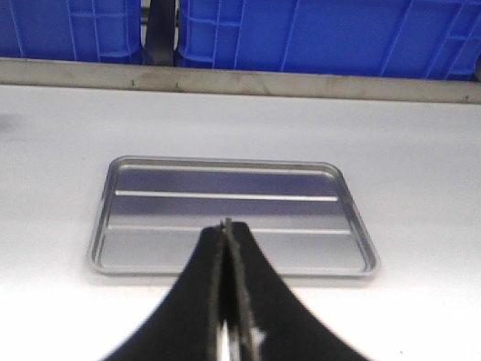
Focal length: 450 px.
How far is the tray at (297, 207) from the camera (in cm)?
39.9
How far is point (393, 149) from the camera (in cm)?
52.4
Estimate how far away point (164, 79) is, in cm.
58.1
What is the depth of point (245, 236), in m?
0.10
